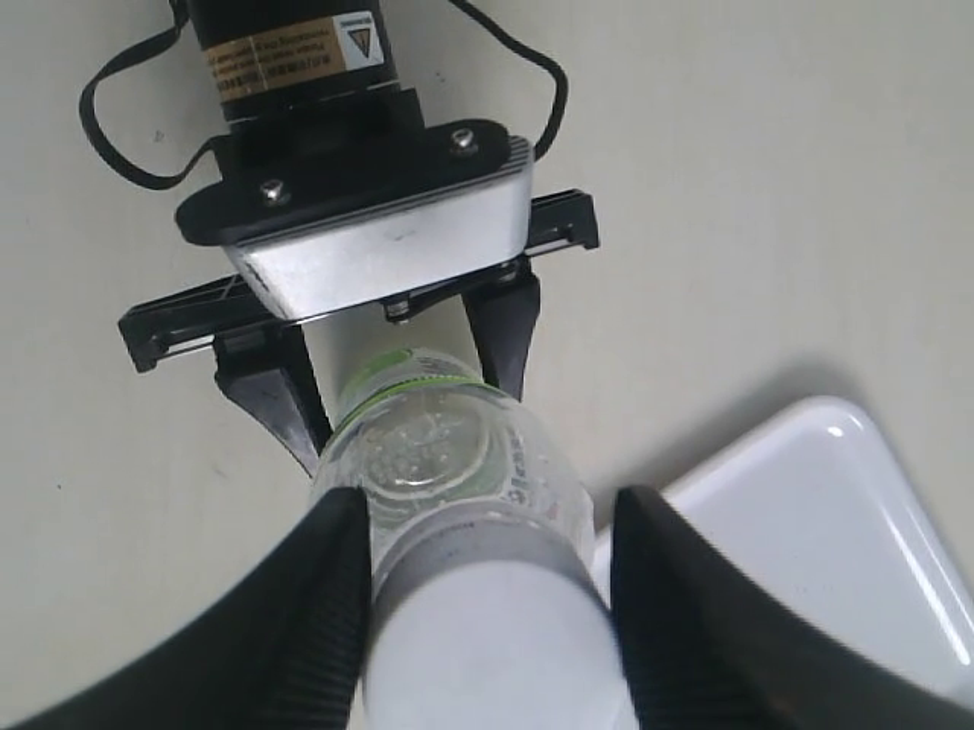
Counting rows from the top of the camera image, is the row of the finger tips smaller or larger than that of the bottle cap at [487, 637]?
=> The row number is smaller for the finger tips.
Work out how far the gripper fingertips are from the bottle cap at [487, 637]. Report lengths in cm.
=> The fingertips are 2.3 centimetres from the bottle cap at [487, 637].
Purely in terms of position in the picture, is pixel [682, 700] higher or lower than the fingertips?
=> In the picture, pixel [682, 700] appears lower than the fingertips.
